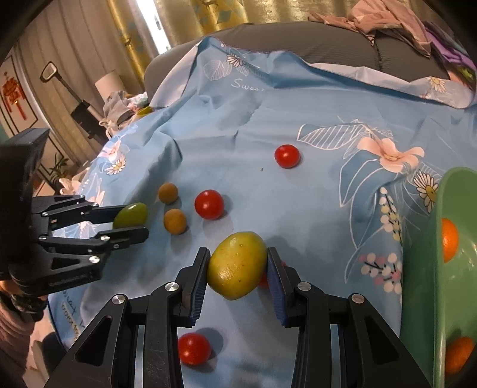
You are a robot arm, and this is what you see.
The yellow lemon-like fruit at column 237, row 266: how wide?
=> approx. 4.3 cm
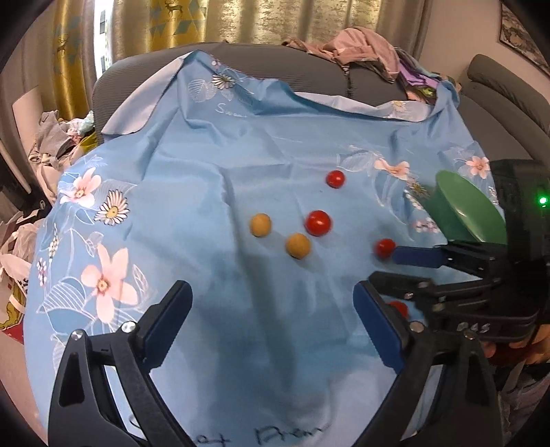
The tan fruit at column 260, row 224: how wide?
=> approx. 2.5 cm
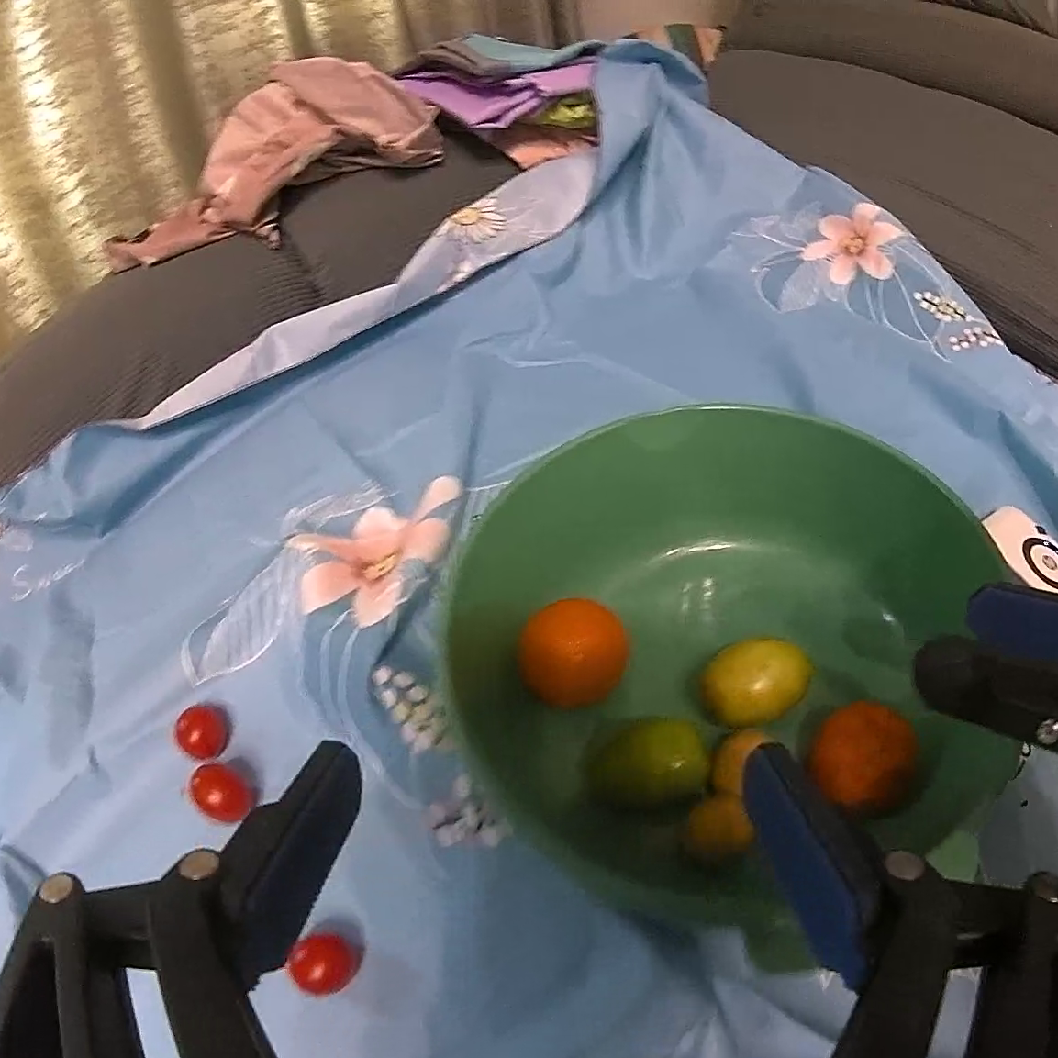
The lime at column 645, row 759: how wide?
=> approx. 4.5 cm
